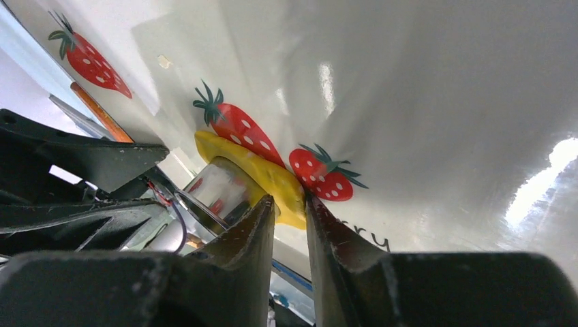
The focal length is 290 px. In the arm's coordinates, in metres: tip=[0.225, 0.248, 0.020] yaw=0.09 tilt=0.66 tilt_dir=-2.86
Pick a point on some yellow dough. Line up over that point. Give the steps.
Yellow dough: pixel (273, 177)
Spot straight below the gripper: (290, 198)
Offset right in the picture ≈ -0.011 m
Offset up in the picture ≈ 0.010 m
Picture right, in the arm's axes = (cos(yaw), sin(yaw)) = (cos(0.09), sin(0.09)) = (0.996, 0.090)
Picture up, in the arm's axes = (-sin(yaw), cos(yaw)) = (-0.090, 0.996)
Move = offset right * picture right + offset up * picture up = -0.011 * (0.996, 0.090) + 0.010 * (-0.090, 0.996) = (-0.012, 0.009) m
New position = tip + move = (0.225, 0.248) + (-0.012, 0.009) = (0.213, 0.257) m
Length of the move = sqrt((-0.012)^2 + 0.009^2) = 0.015 m
Lined up before moving (within 0.02 m)? 0.015 < 0.02, so yes
